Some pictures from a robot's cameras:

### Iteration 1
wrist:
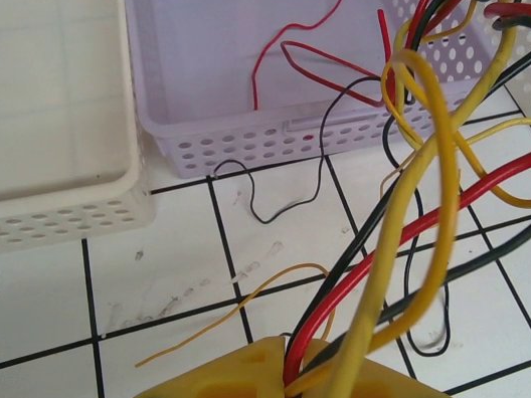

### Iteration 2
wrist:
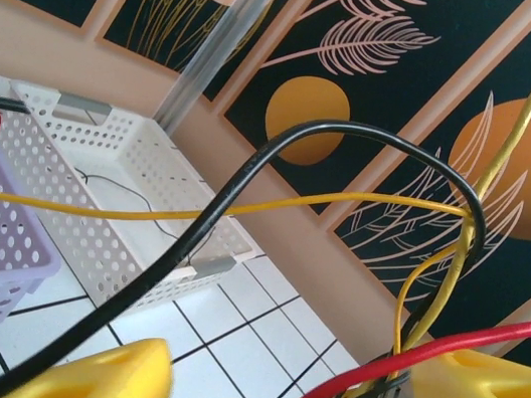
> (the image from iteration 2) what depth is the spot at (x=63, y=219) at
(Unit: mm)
414 mm
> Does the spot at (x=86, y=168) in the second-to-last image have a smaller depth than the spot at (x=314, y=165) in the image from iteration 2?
yes
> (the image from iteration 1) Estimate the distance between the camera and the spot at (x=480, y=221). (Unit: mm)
311 mm
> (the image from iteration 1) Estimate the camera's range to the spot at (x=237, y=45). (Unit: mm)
384 mm
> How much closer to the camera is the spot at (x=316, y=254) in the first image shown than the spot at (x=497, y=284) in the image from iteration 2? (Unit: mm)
341 mm
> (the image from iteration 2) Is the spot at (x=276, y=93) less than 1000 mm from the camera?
yes
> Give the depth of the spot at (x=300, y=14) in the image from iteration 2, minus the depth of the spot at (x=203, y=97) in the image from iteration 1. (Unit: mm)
443 mm
